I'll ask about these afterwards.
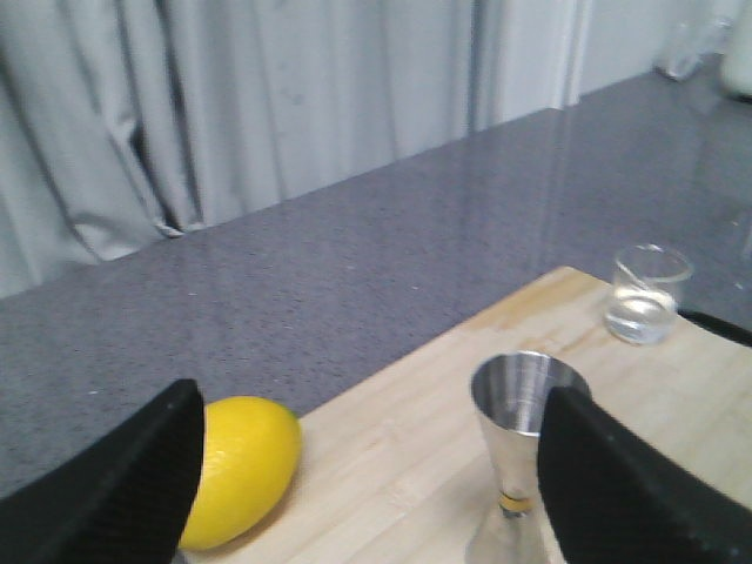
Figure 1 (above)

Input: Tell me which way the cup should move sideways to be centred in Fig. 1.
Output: left
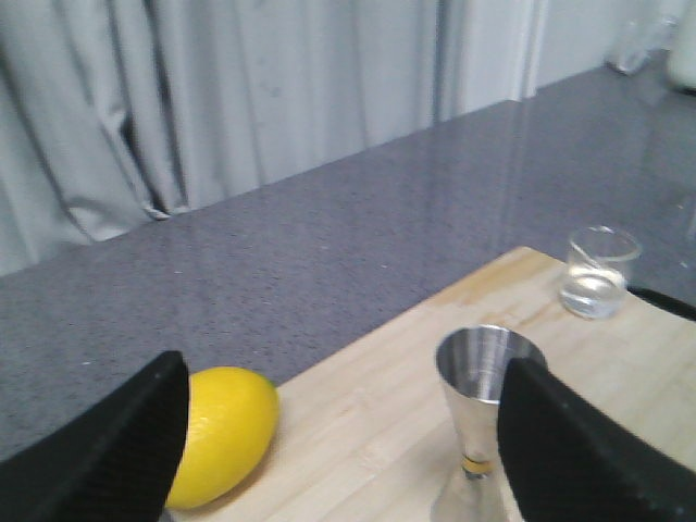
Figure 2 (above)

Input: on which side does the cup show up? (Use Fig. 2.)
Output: right
